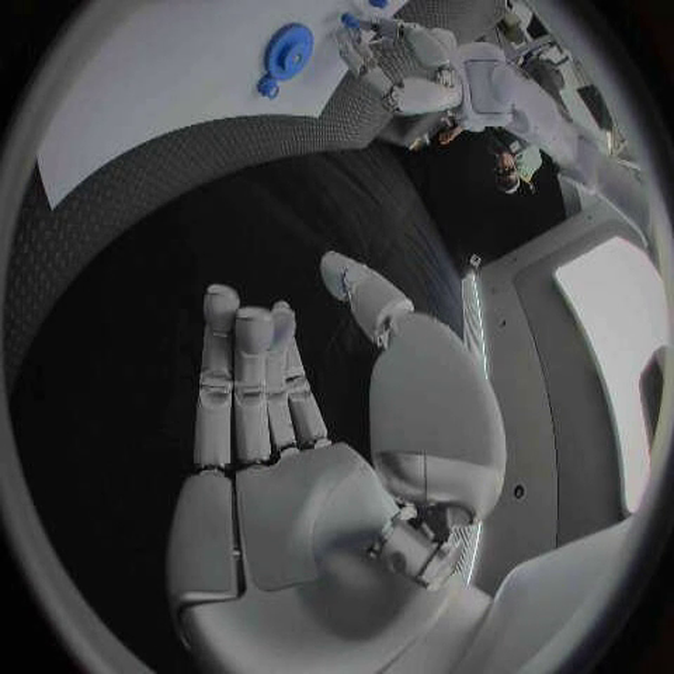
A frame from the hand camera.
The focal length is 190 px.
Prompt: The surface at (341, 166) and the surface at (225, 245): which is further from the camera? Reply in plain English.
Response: Looks like the surface at (341, 166).

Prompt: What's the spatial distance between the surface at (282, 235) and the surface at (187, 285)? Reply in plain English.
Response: Estimated: 16.6 cm.

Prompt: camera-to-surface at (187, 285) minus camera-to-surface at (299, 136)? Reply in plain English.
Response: Roughly -10.1 cm.

